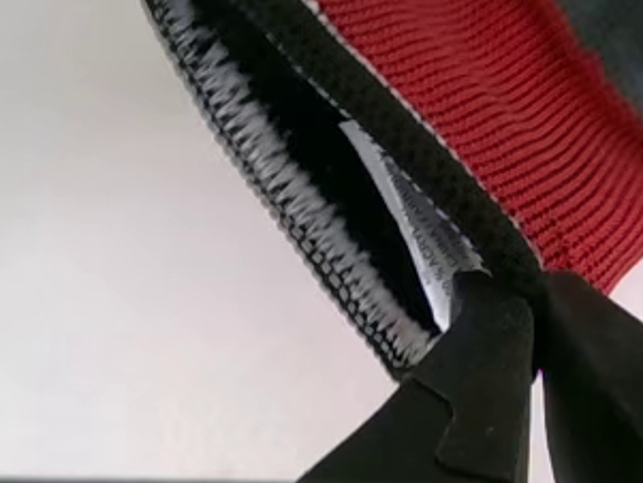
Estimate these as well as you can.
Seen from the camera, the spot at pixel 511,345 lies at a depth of three inches.
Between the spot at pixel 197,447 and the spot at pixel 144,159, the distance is three inches.
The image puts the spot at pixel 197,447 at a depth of eight inches.
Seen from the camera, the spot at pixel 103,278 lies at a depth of eight inches.
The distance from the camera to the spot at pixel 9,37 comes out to eight inches.
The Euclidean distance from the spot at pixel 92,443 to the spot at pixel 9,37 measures four inches.
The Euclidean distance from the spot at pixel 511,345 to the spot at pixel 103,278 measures six inches.
